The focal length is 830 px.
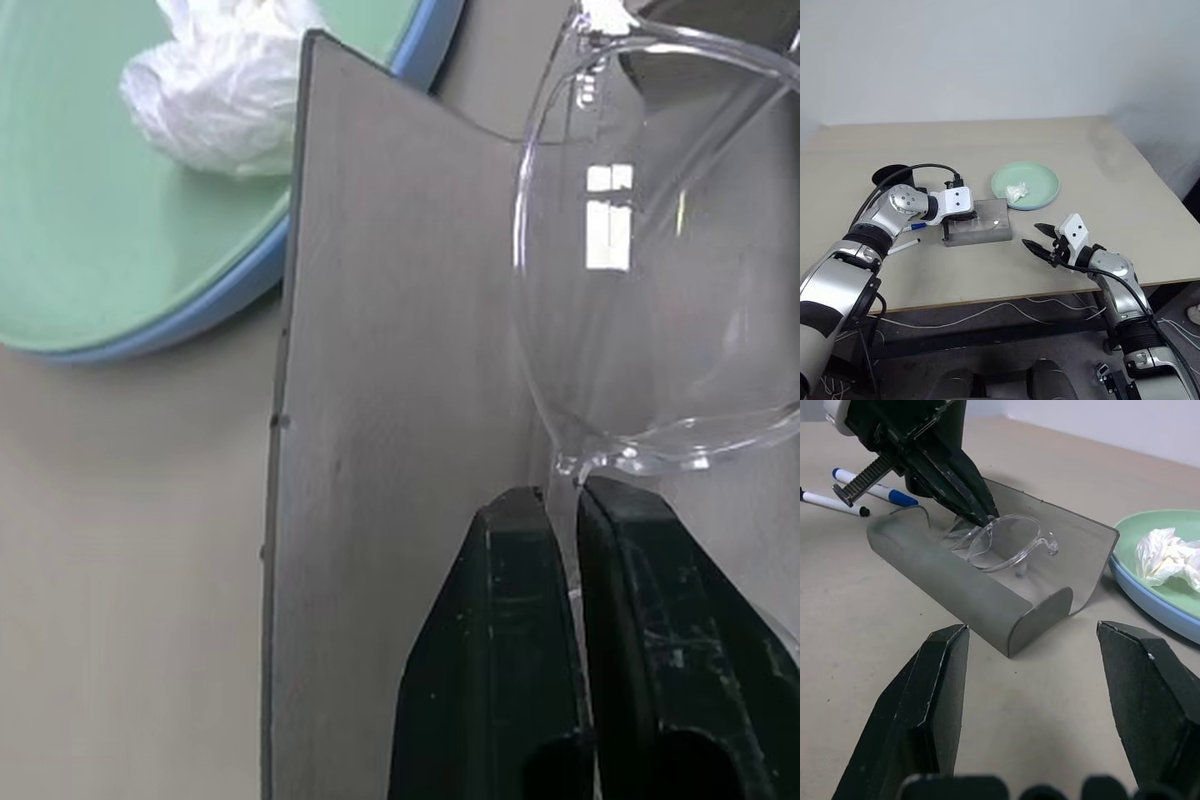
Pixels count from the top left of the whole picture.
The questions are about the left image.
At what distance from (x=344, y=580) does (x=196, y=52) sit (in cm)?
12.2

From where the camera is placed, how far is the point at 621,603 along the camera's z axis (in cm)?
6.9

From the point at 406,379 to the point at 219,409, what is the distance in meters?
0.091

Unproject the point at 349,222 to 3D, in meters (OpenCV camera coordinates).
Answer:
(-0.007, -0.026, 0.122)

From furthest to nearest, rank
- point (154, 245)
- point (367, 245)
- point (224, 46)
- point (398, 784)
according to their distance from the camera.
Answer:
point (154, 245) > point (224, 46) > point (367, 245) > point (398, 784)

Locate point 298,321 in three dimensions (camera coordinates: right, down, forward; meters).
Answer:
(-0.013, -0.011, 0.114)

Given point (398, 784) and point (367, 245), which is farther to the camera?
point (367, 245)

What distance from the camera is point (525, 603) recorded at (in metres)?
0.070

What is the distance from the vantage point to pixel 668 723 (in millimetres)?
58

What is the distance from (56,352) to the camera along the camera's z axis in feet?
0.702

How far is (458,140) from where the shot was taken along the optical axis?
146 mm

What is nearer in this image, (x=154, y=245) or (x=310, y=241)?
(x=310, y=241)

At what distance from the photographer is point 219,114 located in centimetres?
17.8

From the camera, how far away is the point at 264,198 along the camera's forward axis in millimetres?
202

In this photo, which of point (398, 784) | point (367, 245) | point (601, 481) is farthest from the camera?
point (367, 245)

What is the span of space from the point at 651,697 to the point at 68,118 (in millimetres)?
254

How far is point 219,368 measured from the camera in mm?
209

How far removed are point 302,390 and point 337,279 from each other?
0.67 inches

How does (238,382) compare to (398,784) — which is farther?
(238,382)

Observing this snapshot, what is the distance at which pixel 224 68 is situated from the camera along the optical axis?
0.174 metres

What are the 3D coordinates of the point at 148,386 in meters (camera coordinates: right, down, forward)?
(-0.065, -0.003, 0.224)

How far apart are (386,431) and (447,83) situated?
10.0 cm

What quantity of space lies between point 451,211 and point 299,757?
0.286ft
